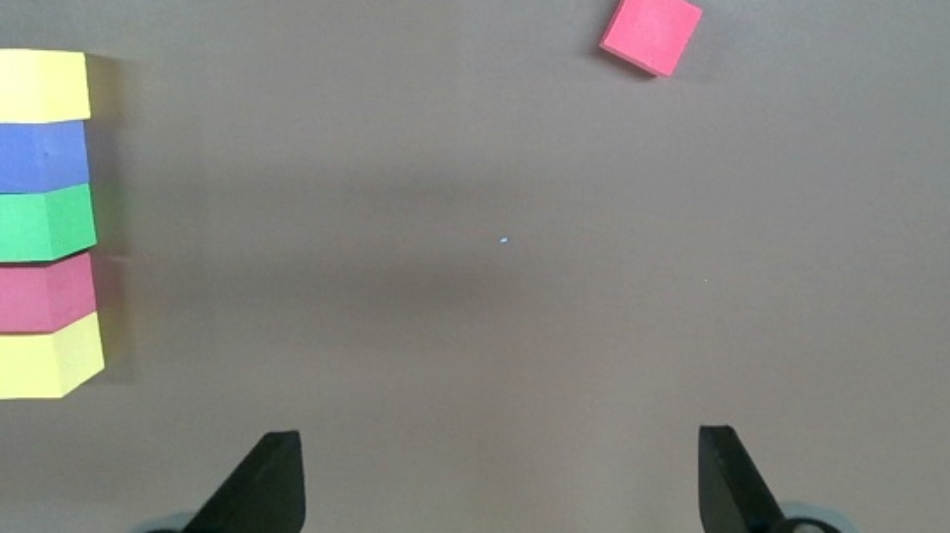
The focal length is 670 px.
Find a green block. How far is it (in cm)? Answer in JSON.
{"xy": [30, 226], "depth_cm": 57.0}
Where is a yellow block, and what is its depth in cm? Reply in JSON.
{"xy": [33, 87], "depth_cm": 55.1}
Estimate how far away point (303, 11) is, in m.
0.60
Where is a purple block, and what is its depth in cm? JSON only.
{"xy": [30, 157], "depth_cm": 56.1}
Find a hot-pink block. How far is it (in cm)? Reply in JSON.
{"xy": [652, 26], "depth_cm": 54.6}
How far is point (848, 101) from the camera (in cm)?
61.0
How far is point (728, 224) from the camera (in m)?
0.63
